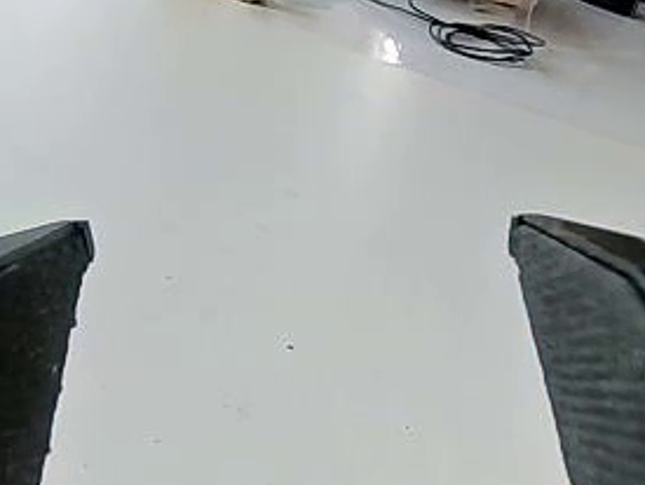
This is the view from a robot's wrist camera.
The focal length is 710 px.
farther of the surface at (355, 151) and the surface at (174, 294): surface at (355, 151)
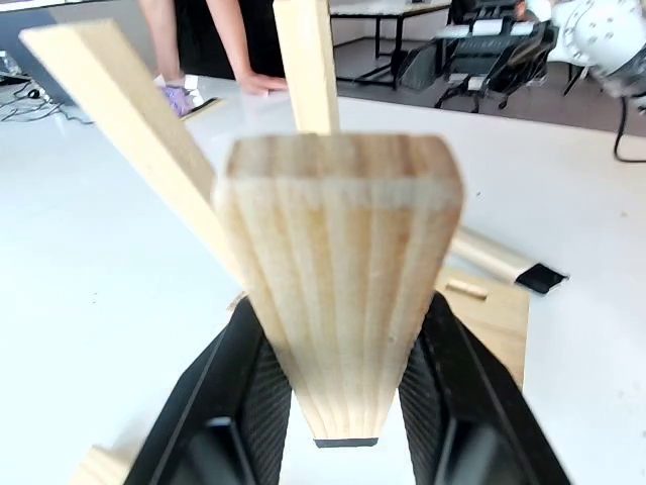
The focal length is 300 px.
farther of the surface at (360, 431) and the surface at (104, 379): surface at (104, 379)
